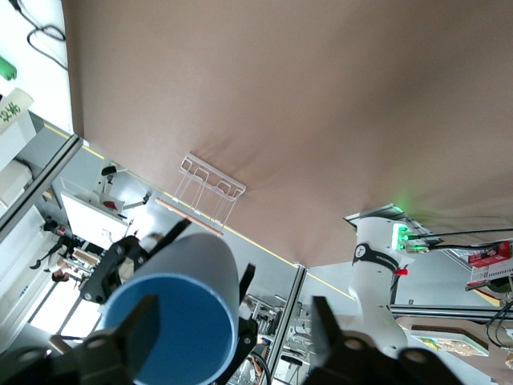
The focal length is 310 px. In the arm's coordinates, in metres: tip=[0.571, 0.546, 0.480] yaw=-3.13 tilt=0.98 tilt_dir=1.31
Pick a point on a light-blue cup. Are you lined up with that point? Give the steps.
Light-blue cup: pixel (191, 274)
Where the gripper would land, going straight down: above the image
Offset right in the image ≈ -0.034 m
Offset up in the image ≈ -0.011 m
Image right, in the arm's axes = (cos(yaw), sin(yaw)) = (cos(-3.13), sin(-3.13)) = (-1.000, -0.012)
Image up, in the arm's axes = (-sin(yaw), cos(yaw)) = (0.012, -1.000)
Move = offset right × image right + offset up × image up = -0.034 × (-1.000, -0.012) + (-0.011) × (0.012, -1.000) = (0.034, 0.011) m
Target = tip + move = (0.571, 0.546) + (0.034, 0.011) = (0.605, 0.557) m
Length of the move = √(0.034² + 0.011²) = 0.036 m
Lined up (within 0.02 m)? 0.036 ≥ 0.02, so no
